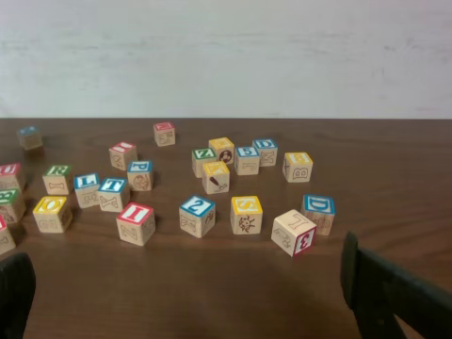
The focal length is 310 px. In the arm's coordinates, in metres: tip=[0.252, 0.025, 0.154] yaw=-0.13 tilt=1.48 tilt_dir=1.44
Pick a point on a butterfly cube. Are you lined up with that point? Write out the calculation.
Butterfly cube: at (198, 208)
Going straight down, the gripper lands: below the image
Error right in the image ≈ 0.005 m
Error up in the image ≈ 0.199 m
Image right, in the arm's axes = (cos(yaw), sin(yaw)) = (cos(-0.13), sin(-0.13)) = (0.992, -0.130)
Image up, in the arm's axes = (-sin(yaw), cos(yaw)) = (0.130, 0.992)
Move = error right · image right + error up · image up = 0.005 · (0.992, -0.130) + 0.199 · (0.130, 0.992) = (0.031, 0.197) m
New position = tip + move = (0.252, 0.025) + (0.031, 0.197) = (0.283, 0.222) m
Distance to move = √(0.031² + 0.197²) = 0.199 m
Lined up (within 0.02 m)? 0.199 ≥ 0.02, so no
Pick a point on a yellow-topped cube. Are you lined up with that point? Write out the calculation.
Yellow-topped cube: at (246, 212)
Going straight down, the gripper lands: below the image
Error right in the image ≈ 0.056 m
Error up in the image ≈ 0.192 m
Image right, in the arm's axes = (cos(yaw), sin(yaw)) = (cos(-0.13), sin(-0.13)) = (0.992, -0.130)
Image up, in the arm's axes = (-sin(yaw), cos(yaw)) = (0.130, 0.992)
Move = error right · image right + error up · image up = 0.056 · (0.992, -0.130) + 0.192 · (0.130, 0.992) = (0.081, 0.183) m
New position = tip + move = (0.252, 0.025) + (0.081, 0.183) = (0.333, 0.208) m
Distance to move = √(0.081² + 0.183²) = 0.200 m
Lined up (within 0.02 m)? 0.200 ≥ 0.02, so no
